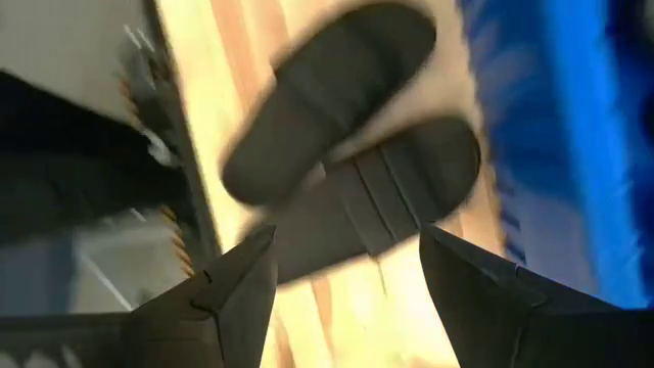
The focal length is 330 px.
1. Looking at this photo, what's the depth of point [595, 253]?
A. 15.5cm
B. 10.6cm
A. 15.5cm
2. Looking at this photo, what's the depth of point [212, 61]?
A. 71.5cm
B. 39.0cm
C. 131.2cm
B. 39.0cm
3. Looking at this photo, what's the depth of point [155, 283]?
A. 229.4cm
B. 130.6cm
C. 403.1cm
B. 130.6cm
